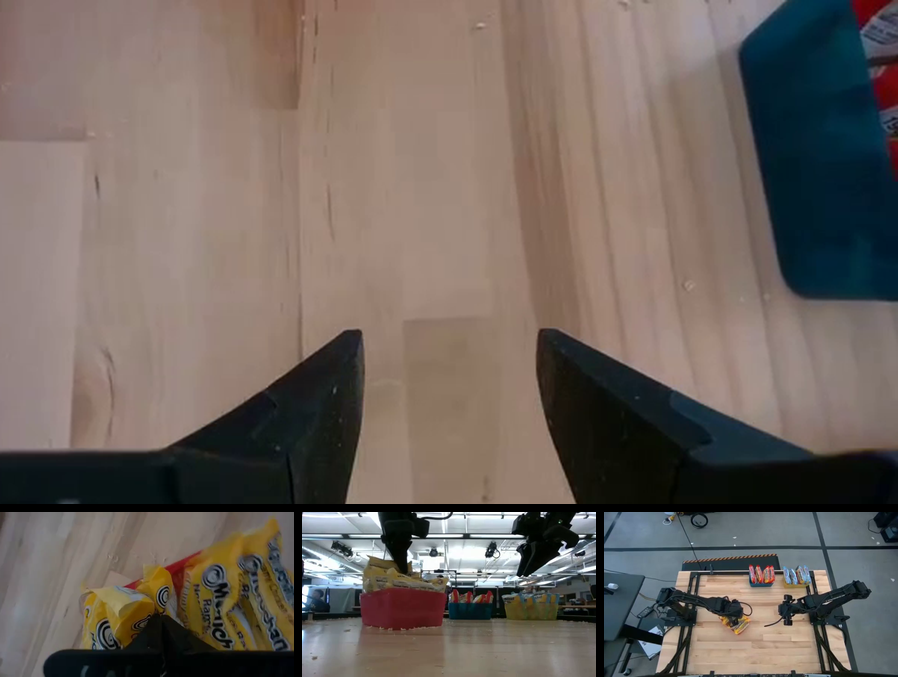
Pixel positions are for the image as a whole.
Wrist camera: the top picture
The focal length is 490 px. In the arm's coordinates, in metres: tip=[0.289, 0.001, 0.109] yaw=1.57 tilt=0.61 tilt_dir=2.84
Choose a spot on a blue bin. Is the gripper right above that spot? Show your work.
Blue bin: pixel (822, 156)
Spot straight below the gripper: (380, 359)
Gap right in the picture ≈ 0.227 m
Gap up in the picture ≈ 0.105 m
Picture right, in the arm's axes = (cos(yaw), sin(yaw)) = (cos(1.57), sin(1.57)) = (0.001, 1.000)
Picture up, in the arm's axes = (-sin(yaw), cos(yaw)) = (-1.000, 0.001)
Move = gap right * picture right + gap up * picture up = 0.227 * (0.001, 1.000) + 0.105 * (-1.000, 0.001) = (-0.105, 0.227) m
New position = tip + move = (0.289, 0.001) + (-0.105, 0.227) = (0.184, 0.228) m
Length of the move = sqrt((-0.105)^2 + 0.227^2) = 0.250 m
Lined up (within 0.02 m)? 0.250 >= 0.02, so no
